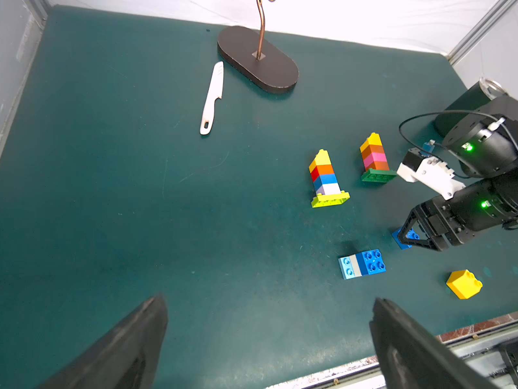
### What forward distance along the approach axis separates the fingertips from the blue square lego brick @ (x=412, y=235), in millimetres?
244

### With respect to the gripper, is the blue square lego brick @ (x=412, y=235) located on the left or on the right?
right

